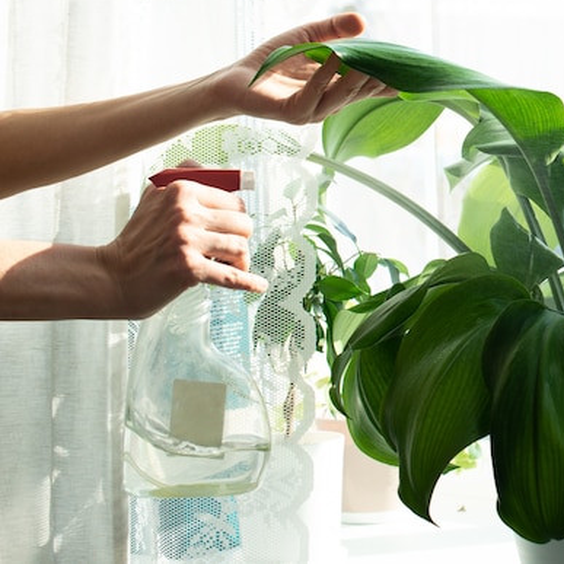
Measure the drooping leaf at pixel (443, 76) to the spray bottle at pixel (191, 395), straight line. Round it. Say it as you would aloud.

Forty-two centimetres.

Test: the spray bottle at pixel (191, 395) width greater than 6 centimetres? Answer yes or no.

Yes.

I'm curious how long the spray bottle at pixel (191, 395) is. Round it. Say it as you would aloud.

Twenty-nine centimetres.

